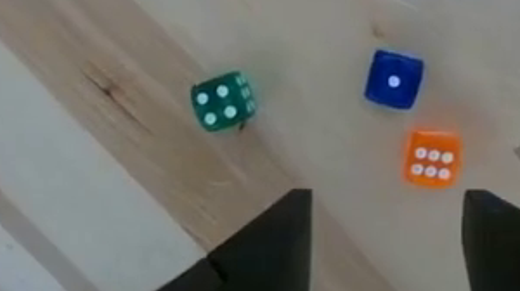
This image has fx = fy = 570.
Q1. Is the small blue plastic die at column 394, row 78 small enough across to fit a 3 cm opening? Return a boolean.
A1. true

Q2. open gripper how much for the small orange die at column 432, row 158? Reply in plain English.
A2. roughly 1.5 cm

